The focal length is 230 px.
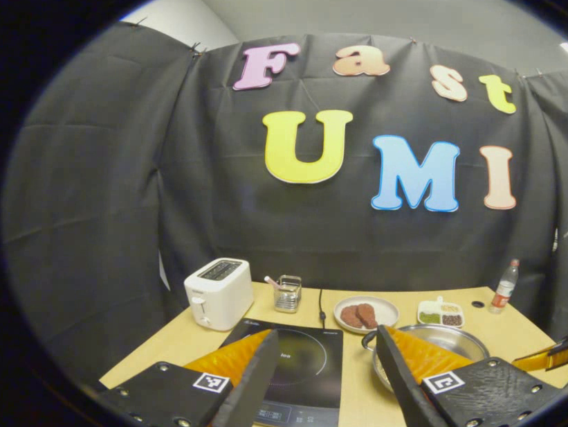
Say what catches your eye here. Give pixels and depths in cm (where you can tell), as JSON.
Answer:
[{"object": "bench", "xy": [363, 412]}, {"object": "induction cooktop", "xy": [301, 377], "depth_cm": 33.4}, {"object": "pot", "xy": [447, 342], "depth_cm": 37.1}]

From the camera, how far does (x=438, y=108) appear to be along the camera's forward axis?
2.199ft

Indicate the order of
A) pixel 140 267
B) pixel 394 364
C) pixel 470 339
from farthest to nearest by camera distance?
pixel 140 267 > pixel 470 339 > pixel 394 364

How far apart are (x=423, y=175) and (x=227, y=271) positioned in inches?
31.97

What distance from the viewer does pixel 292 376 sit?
0.34 metres

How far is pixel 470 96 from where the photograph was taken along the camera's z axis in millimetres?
606

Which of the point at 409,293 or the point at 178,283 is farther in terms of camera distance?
the point at 178,283

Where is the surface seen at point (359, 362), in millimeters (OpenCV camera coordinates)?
(163, 413, 402)

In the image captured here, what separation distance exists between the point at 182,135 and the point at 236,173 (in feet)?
1.33

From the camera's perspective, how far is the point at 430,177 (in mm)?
721

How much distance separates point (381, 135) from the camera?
755 mm

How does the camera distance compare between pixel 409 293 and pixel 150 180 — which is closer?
pixel 409 293

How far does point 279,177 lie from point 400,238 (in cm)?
55.4

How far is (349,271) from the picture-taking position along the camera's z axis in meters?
0.84

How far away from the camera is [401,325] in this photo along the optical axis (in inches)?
20.99

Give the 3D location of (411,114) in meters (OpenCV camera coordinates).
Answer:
(0.495, -0.477, 0.709)

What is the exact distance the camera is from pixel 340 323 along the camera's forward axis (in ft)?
1.87

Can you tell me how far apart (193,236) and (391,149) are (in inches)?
37.59
